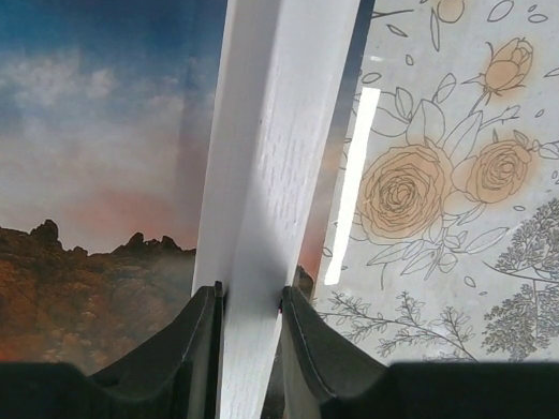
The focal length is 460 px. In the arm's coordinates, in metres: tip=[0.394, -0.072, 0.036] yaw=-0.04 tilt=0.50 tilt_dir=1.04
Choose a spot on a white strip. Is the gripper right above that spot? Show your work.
White strip: at (369, 94)
Where the gripper would land: (253, 291)
Error right in the picture ≈ 0.046 m
Error up in the picture ≈ 0.057 m
Picture right, in the arm's axes = (cos(yaw), sin(yaw)) = (cos(-0.04), sin(-0.04)) = (0.999, -0.040)
Picture up, in the arm's axes = (-sin(yaw), cos(yaw)) = (0.040, 0.999)
Move = error right × picture right + error up × picture up = 0.046 × (0.999, -0.040) + 0.057 × (0.040, 0.999) = (0.048, 0.055) m
Target = tip + move = (0.394, -0.072) + (0.048, 0.055) = (0.442, -0.017) m
Length of the move = √(0.048² + 0.055²) = 0.073 m
Lined up (within 0.02 m)? 0.073 ≥ 0.02, so no
